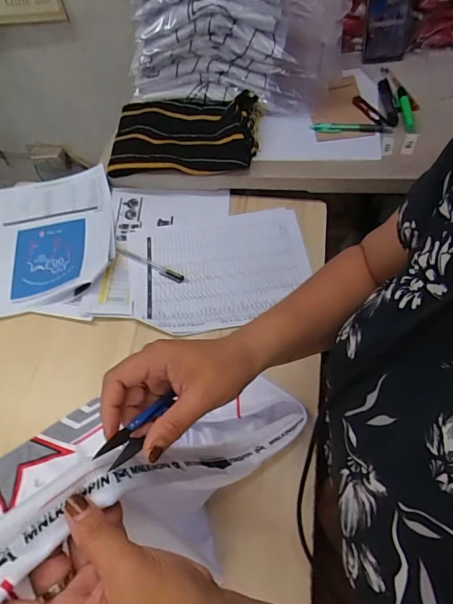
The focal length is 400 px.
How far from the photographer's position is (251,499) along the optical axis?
46.4 centimetres

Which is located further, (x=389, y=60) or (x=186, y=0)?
(x=389, y=60)

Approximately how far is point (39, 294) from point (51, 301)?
2.7 centimetres

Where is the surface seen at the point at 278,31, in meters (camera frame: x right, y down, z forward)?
(0.089, -0.460, 0.682)

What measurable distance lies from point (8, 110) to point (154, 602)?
166.7cm

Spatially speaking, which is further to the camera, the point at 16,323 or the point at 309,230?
the point at 309,230

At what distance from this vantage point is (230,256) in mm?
655

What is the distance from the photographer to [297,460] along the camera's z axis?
478 millimetres

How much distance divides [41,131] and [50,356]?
1.28 meters

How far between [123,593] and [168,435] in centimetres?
8.8

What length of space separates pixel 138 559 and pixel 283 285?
45.0cm

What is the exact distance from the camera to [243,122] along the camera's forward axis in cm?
68.5

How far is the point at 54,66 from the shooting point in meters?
1.29

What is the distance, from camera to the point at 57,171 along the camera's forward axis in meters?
1.49

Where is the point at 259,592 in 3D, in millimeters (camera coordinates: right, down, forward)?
(34, 307, 423)

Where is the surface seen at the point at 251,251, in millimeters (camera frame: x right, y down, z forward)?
(41, -84, 659)

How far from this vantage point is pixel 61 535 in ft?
0.77

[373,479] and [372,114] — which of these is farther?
[372,114]

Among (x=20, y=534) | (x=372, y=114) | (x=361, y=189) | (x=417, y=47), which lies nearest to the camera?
(x=20, y=534)

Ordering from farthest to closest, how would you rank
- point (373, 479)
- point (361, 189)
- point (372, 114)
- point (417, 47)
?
point (417, 47), point (372, 114), point (361, 189), point (373, 479)

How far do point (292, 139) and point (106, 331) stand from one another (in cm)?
46.7

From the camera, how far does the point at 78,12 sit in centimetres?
109.1

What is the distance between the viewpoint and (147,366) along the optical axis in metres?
0.28
